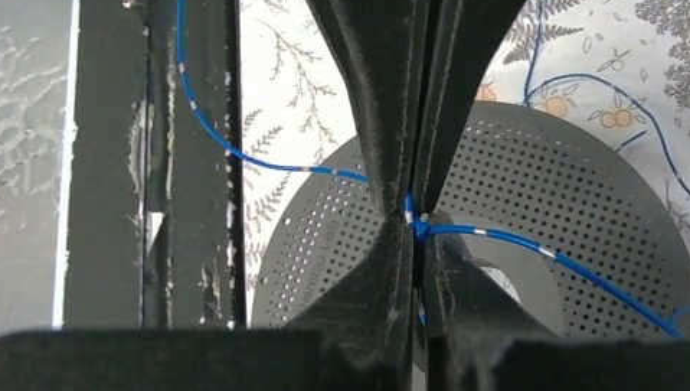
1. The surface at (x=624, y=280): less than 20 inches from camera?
Yep.
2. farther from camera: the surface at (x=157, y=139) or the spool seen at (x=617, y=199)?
The surface at (x=157, y=139).
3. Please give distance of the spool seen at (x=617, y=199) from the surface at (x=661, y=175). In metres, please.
~0.074 metres.
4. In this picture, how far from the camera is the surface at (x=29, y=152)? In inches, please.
~18.4 inches.
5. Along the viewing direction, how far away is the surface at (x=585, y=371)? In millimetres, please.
~32 millimetres.
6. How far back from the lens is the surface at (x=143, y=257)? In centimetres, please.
~41.3 centimetres.
